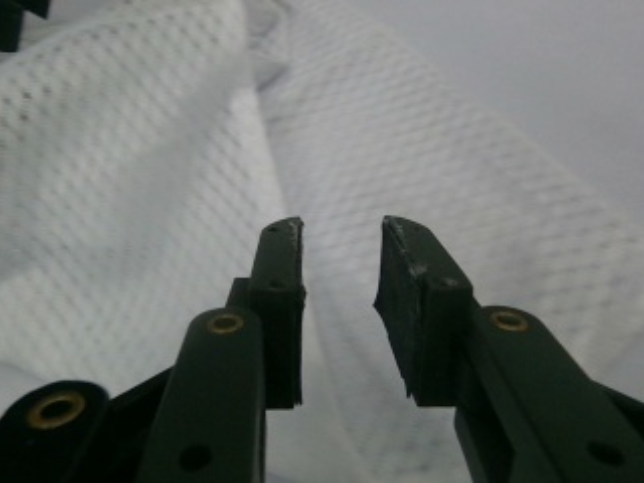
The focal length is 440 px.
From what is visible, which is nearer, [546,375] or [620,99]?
[546,375]

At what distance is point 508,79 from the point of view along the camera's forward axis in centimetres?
18.1

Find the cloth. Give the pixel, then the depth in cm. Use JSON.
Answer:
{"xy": [415, 151], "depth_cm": 18.2}

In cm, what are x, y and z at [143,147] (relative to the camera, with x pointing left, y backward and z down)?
(7.2, -17.5, -3.8)

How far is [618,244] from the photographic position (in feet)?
0.48

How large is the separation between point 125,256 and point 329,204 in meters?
0.09

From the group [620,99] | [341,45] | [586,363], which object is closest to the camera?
[586,363]

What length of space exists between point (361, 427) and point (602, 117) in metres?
0.14

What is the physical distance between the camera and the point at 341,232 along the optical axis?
17.5 centimetres

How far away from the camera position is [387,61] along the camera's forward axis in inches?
8.11

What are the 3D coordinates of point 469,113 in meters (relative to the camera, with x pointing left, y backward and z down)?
(-0.061, -0.182, -0.053)

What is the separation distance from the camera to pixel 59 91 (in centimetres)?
16.5

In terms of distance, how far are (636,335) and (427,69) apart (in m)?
0.13

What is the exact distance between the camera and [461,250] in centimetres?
16.0

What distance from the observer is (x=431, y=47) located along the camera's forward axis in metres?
0.20

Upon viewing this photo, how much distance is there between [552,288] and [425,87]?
0.10 meters

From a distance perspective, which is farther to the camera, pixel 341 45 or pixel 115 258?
pixel 341 45

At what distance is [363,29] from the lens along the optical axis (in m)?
0.22
